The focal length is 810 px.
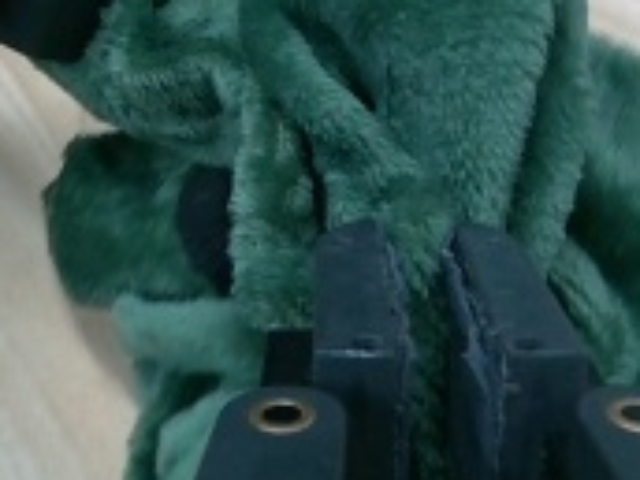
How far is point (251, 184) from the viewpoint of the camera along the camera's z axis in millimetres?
111

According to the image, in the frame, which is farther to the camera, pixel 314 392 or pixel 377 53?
pixel 377 53

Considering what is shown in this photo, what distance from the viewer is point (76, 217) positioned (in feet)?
0.579

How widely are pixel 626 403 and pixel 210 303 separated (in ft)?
0.235

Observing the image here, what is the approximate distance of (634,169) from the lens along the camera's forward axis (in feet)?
0.404

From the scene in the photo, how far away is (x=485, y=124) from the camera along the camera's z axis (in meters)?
0.100

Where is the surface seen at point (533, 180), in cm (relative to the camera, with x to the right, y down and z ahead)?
(2.9, -0.8, 11.0)

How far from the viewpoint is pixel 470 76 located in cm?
10.1

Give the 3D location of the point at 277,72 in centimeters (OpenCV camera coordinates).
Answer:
(-0.6, -2.4, 11.6)

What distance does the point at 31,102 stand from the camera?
24.8 cm

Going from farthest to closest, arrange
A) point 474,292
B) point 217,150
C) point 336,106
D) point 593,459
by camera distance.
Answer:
1. point 217,150
2. point 336,106
3. point 474,292
4. point 593,459

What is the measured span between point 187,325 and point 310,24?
49 mm

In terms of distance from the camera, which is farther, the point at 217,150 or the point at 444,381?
the point at 217,150

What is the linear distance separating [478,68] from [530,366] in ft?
0.143

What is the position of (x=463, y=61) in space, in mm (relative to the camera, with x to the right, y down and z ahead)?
(18, -23, 102)

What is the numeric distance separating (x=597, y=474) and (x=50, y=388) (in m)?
0.151

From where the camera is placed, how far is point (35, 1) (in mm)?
155

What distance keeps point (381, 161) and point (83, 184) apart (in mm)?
96

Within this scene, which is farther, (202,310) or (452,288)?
(202,310)

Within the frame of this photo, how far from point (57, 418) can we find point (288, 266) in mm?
104

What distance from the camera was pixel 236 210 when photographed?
4.40 inches

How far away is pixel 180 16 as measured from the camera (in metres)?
0.160

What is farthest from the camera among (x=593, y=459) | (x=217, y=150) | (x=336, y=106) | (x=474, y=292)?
(x=217, y=150)
